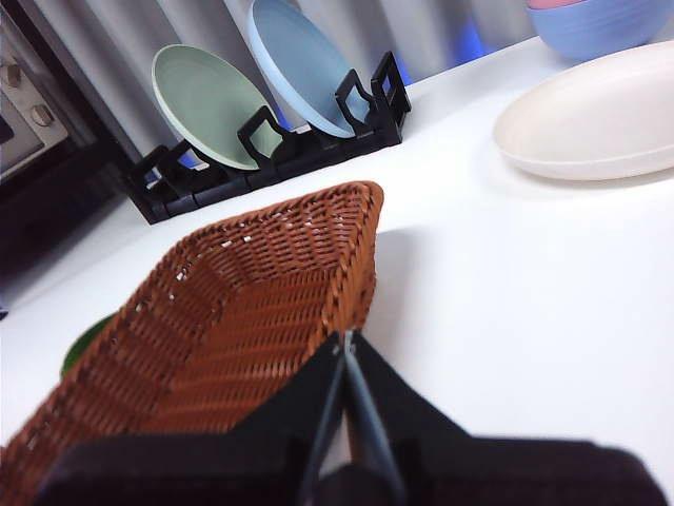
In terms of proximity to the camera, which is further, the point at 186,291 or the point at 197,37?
the point at 197,37

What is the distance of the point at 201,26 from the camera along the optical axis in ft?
2.512

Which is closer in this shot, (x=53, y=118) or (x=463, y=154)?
(x=463, y=154)

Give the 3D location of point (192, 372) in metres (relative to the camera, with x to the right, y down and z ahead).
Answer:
(-0.110, 0.087, 0.343)

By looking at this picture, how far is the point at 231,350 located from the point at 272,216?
11.0 cm

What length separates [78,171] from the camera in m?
0.828

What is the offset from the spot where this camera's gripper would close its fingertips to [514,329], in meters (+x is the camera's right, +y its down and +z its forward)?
(0.096, 0.018, 0.138)

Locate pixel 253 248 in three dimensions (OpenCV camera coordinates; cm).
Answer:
(-7.8, -0.3, 39.9)

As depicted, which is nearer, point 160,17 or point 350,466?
point 350,466

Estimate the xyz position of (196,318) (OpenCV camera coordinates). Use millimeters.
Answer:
(-119, 54, 380)

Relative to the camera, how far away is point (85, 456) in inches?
2.13

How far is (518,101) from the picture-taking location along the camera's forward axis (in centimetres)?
45.5

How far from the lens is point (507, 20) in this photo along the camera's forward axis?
0.688 metres

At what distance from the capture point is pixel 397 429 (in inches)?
3.17

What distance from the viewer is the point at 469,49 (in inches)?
28.65

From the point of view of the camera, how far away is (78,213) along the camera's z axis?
929 millimetres

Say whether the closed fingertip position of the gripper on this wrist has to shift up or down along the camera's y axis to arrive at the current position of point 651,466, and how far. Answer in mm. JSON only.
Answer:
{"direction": "down", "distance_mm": 59}

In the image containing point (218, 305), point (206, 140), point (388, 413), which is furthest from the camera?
point (206, 140)

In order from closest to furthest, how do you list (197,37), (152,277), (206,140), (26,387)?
1. (152,277)
2. (26,387)
3. (206,140)
4. (197,37)

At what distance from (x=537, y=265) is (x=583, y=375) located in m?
0.091

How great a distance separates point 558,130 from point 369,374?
39.8cm

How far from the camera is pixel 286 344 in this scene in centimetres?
32.4

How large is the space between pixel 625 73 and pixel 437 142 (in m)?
0.186

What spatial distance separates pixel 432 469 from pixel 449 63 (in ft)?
2.522

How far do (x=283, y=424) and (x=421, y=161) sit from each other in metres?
0.456

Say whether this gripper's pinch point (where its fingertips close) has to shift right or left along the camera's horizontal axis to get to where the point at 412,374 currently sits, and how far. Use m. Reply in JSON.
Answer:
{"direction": "right", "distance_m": 0.039}

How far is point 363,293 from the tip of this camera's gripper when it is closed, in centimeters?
17.7
